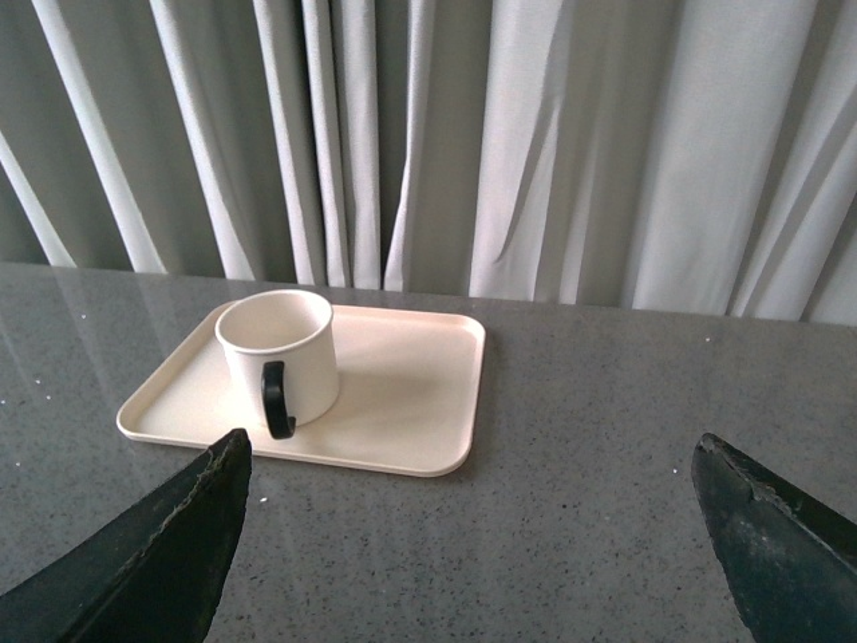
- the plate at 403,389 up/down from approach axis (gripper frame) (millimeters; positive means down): 233
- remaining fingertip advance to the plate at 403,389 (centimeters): 33.2
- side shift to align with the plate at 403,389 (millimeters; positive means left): 33
